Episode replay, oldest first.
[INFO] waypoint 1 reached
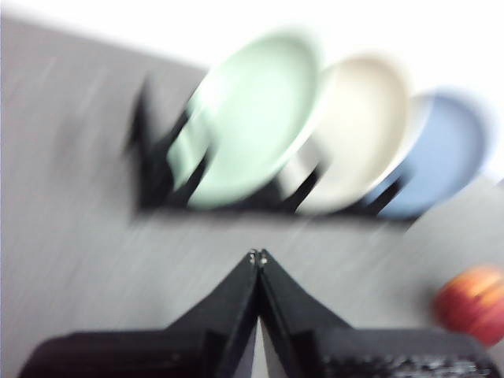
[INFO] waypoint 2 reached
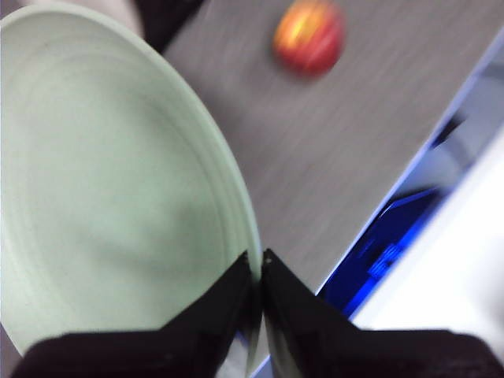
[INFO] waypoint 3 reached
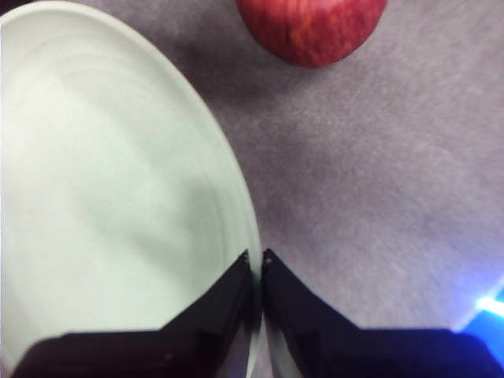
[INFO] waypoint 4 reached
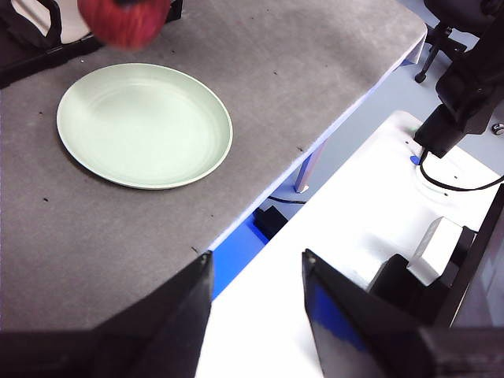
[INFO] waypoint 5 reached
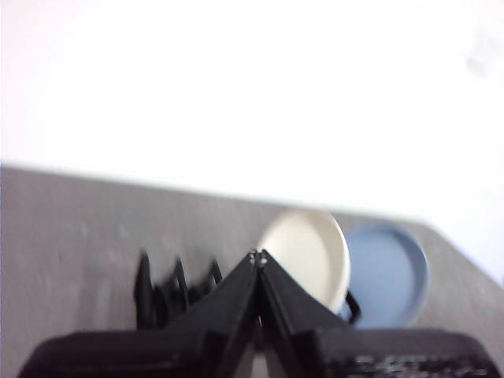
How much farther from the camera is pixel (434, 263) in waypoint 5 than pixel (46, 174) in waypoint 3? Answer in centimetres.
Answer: 73.2 cm
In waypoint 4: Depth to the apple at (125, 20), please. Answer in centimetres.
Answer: 32.8 cm
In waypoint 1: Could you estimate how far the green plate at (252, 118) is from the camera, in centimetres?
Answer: 37.7 cm
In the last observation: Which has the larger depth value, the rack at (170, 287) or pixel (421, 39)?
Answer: pixel (421, 39)
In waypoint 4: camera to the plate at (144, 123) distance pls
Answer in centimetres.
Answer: 44.4 cm
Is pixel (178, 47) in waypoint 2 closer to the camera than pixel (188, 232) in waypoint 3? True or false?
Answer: false
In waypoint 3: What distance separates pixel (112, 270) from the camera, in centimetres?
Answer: 18.1 cm
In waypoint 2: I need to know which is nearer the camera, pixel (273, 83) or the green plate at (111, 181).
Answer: the green plate at (111, 181)
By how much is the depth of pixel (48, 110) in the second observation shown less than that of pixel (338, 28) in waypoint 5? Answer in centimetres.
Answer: 58.0 cm
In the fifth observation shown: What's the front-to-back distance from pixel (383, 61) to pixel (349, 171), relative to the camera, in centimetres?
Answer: 14.8 cm
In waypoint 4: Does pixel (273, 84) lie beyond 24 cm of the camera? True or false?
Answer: true
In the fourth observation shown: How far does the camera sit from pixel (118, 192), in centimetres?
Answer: 39.0 cm
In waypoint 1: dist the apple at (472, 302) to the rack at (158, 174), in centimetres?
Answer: 33.7 cm
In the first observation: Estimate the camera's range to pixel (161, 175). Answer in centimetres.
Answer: 34.8 cm
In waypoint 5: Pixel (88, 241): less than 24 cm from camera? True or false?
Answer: false
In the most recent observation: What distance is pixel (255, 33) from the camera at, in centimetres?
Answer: 70.6 cm
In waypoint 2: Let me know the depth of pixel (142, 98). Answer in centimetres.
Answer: 14.3 cm
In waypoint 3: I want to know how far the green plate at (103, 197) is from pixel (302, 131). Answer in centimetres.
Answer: 10.9 cm
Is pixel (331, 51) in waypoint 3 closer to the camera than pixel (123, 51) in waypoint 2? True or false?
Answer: false
